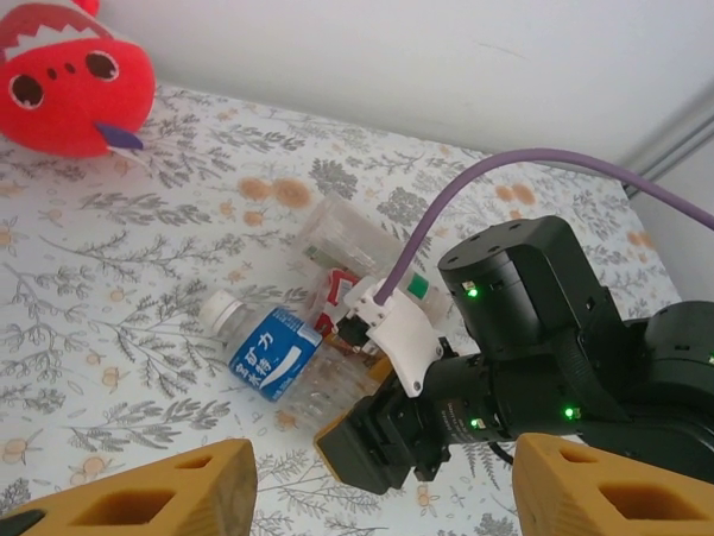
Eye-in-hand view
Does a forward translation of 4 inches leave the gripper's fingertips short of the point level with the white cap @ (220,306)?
yes
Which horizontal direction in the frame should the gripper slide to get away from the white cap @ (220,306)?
right
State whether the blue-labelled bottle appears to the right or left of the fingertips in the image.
left
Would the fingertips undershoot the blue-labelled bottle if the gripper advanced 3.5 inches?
yes
